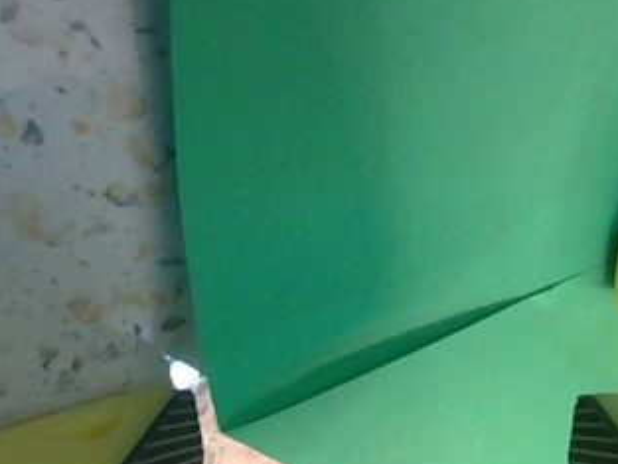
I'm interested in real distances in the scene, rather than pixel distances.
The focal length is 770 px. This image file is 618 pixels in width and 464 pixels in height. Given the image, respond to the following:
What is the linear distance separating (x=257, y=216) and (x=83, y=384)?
0.089 ft

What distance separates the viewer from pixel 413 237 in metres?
0.108

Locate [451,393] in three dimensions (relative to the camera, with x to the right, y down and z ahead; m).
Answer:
(0.023, 0.026, 0.125)

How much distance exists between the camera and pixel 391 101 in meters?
0.098

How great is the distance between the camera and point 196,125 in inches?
3.35

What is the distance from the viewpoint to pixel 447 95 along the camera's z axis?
0.102 meters

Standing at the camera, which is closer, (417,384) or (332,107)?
(332,107)

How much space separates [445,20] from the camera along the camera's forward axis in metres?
0.097

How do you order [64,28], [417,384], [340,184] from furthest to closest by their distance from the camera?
[417,384] > [340,184] > [64,28]

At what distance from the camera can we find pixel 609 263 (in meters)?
0.136

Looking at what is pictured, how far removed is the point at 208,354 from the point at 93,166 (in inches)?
1.06

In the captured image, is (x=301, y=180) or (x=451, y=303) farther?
(x=451, y=303)

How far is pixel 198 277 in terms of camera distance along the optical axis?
91mm

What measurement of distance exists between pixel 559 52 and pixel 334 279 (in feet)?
0.158

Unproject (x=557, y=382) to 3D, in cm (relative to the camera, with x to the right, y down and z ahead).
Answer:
(4.5, 2.7, 14.0)

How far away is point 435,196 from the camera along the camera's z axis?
0.108 meters

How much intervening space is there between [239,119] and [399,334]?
0.143ft

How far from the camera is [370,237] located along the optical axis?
0.103 meters

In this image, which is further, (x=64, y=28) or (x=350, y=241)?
(x=350, y=241)

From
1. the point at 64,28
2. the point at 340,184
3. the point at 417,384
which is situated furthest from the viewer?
the point at 417,384

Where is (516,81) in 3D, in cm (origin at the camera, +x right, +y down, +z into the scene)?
(3.0, -2.2, 10.8)

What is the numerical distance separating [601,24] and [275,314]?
66 millimetres
